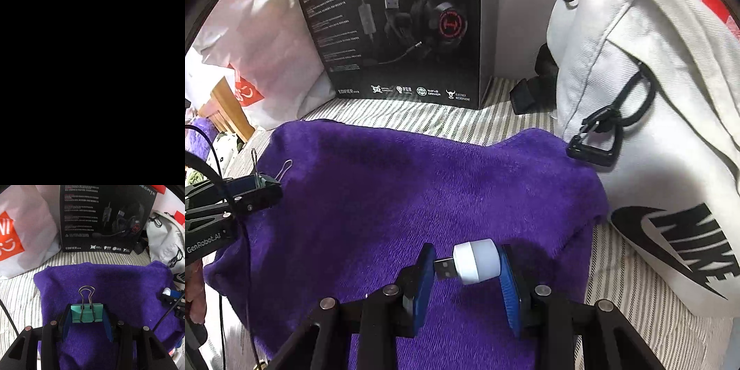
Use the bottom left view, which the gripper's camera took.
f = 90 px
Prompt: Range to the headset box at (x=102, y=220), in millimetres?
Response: 163

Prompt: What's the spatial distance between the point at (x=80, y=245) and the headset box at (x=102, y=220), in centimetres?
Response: 8.4

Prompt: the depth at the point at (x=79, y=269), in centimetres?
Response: 15.3

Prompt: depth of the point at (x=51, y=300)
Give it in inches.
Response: 4.6

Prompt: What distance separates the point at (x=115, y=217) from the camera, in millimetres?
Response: 156

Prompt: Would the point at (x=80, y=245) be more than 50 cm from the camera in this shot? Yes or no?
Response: no

